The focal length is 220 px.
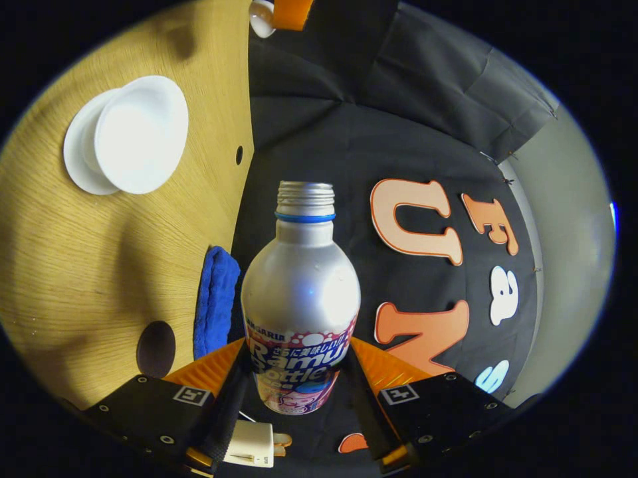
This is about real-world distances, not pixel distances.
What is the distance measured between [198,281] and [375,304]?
370mm

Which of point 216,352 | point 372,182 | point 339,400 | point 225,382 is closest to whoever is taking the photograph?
point 225,382

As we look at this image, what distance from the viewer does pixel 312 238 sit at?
9.1 centimetres

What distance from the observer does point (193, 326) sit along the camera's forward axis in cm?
27.1

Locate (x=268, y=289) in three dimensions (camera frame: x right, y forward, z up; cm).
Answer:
(-2.1, 8.5, -2.4)

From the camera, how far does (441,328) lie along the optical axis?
0.432 meters

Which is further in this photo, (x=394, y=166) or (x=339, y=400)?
(x=394, y=166)

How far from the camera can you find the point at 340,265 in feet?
0.311

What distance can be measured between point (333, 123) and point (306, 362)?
0.705 metres

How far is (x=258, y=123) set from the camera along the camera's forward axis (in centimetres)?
56.3

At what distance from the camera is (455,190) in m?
0.643

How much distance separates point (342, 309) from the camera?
3.52 inches

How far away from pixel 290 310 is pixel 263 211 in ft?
1.583

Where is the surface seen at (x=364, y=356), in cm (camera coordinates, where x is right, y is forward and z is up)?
(2.9, 10.7, -7.8)

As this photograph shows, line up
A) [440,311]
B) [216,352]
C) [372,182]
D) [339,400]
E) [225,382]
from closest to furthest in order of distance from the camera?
1. [225,382]
2. [216,352]
3. [339,400]
4. [440,311]
5. [372,182]

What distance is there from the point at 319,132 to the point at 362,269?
472mm

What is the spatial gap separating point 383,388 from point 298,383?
0.165 feet

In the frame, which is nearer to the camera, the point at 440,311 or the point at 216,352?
the point at 216,352

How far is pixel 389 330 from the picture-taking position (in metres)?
0.424

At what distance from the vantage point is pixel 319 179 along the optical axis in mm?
561

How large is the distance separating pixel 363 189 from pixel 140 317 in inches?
22.44

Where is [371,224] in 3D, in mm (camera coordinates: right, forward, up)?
(134, 529, 43)

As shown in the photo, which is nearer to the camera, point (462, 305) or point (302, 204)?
point (302, 204)
